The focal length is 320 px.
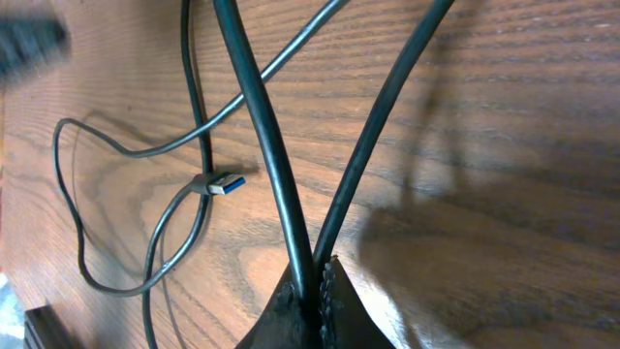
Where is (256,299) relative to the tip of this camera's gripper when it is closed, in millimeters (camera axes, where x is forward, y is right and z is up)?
(53, -24, -24)

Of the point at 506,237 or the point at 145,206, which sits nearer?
the point at 506,237

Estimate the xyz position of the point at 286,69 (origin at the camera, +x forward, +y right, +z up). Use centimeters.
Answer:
(13.7, -0.9, 4.5)

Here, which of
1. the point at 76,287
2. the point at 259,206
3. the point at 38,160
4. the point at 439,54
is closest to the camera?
the point at 439,54

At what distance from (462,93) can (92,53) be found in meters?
0.332

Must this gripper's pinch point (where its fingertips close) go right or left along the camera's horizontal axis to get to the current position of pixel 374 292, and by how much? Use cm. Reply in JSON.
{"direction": "right", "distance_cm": 2.4}

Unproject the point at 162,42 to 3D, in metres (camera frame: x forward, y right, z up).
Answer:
(0.208, -0.097, 0.087)

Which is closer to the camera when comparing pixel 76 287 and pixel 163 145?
pixel 163 145

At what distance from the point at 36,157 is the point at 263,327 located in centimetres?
52.7

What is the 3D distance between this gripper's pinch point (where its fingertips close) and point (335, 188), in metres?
0.040

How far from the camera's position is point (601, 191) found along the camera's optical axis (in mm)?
73

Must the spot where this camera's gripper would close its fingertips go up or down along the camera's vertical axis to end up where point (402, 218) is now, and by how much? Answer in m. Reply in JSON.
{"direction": "up", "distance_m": 0.020}

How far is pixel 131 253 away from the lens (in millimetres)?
236

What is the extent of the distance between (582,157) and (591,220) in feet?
0.050

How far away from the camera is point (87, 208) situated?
0.298m

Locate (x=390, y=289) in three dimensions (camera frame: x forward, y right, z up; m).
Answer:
(0.106, 0.028, -0.039)

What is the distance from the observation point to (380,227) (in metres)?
0.109

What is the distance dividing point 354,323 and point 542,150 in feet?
0.214

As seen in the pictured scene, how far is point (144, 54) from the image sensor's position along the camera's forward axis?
0.224m

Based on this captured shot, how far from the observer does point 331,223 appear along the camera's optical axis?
84mm

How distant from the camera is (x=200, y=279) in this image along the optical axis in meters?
0.177

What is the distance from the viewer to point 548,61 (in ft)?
0.261

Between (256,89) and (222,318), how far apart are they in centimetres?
13.9

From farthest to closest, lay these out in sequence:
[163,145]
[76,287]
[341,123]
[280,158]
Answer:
[76,287], [163,145], [341,123], [280,158]

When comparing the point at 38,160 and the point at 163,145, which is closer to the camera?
the point at 163,145

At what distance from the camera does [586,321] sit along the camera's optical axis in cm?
7.5
